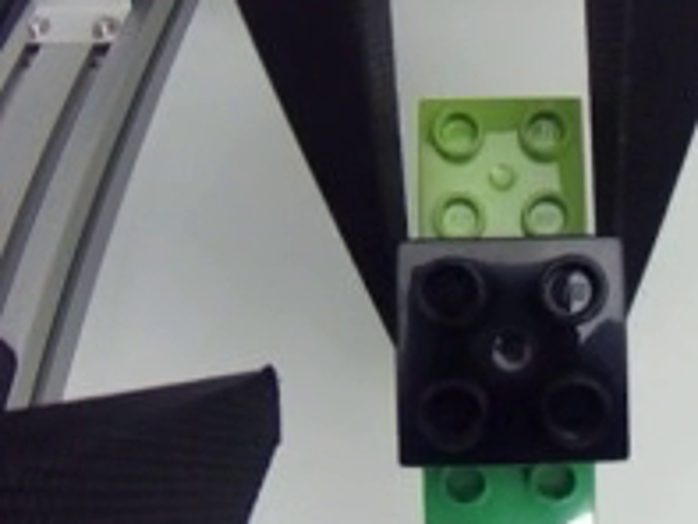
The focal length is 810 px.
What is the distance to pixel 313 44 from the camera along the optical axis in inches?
4.13

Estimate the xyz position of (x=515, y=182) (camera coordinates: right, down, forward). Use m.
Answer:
(0.030, -0.015, 0.146)

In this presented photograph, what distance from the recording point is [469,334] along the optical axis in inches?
4.31

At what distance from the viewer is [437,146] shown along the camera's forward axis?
14.7 cm

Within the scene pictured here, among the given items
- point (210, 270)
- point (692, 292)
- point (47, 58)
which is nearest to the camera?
point (692, 292)

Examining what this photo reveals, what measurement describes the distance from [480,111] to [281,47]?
5.4 centimetres

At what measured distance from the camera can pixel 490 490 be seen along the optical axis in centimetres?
12.2

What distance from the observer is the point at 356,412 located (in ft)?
0.982

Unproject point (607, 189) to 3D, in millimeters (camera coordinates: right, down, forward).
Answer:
(38, -11, 115)

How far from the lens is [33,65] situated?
36.1 centimetres

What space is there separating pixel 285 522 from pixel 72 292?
0.413 ft

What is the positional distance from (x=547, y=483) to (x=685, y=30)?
7.2 cm

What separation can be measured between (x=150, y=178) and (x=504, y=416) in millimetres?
289

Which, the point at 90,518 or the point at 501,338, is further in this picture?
the point at 501,338

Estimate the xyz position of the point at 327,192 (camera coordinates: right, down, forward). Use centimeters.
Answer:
(-0.3, -1.0, 11.6)

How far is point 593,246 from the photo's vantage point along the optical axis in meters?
0.105

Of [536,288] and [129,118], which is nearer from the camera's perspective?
[536,288]

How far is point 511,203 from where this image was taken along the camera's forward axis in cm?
14.5

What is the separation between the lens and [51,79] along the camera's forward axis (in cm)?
35.4

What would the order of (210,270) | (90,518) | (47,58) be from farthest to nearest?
1. (47,58)
2. (210,270)
3. (90,518)

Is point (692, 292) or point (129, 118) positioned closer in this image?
point (692, 292)
